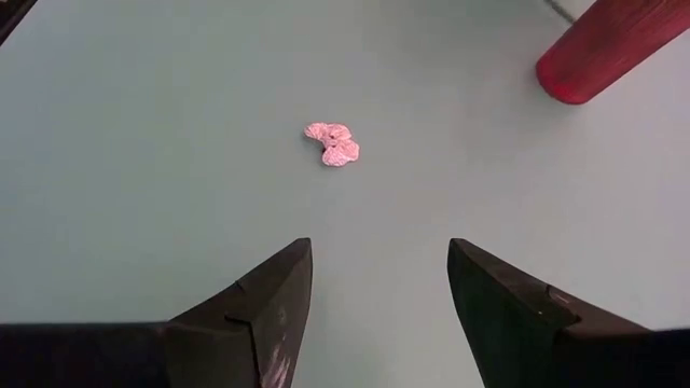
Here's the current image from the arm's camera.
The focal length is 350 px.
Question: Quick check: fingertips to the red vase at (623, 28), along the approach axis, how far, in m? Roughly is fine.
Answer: Around 0.14 m forward.

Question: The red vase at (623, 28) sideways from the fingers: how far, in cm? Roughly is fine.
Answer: Looks like 16 cm to the right.

